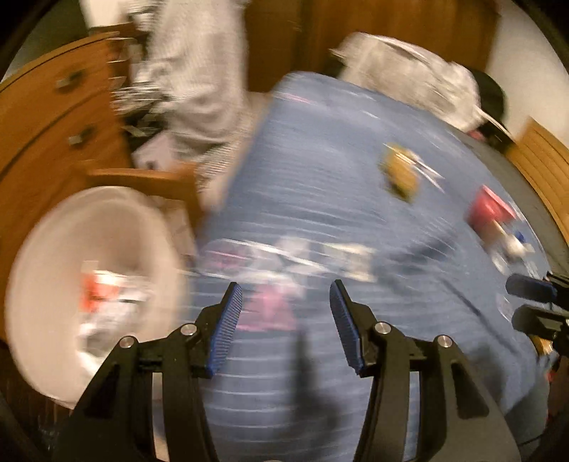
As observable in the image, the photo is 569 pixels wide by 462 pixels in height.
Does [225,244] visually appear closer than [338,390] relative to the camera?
No

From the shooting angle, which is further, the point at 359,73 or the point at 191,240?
the point at 359,73

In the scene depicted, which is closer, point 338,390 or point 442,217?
point 338,390

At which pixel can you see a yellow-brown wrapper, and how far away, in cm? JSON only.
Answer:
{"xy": [400, 172], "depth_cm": 29.3}

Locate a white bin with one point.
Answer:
(92, 284)

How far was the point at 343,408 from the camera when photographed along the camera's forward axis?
118 mm

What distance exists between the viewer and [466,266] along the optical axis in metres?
0.23

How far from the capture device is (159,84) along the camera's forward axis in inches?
26.87

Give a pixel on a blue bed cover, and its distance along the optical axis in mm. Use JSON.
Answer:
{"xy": [338, 171], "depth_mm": 310}

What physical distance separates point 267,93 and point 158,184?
8.163 feet

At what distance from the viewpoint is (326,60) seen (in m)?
1.43

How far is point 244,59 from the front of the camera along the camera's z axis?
5.167ft

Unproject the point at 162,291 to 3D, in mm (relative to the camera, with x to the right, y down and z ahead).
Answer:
(-95, 42, 143)

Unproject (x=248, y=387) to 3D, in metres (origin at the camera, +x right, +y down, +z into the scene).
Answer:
(-0.026, 0.104, 0.122)

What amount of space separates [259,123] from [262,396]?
434 millimetres

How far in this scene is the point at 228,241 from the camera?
196mm

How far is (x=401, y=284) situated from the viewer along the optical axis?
0.633ft

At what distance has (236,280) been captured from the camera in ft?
0.55

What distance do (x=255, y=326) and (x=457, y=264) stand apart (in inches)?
10.67

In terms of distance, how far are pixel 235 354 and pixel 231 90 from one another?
1475 millimetres
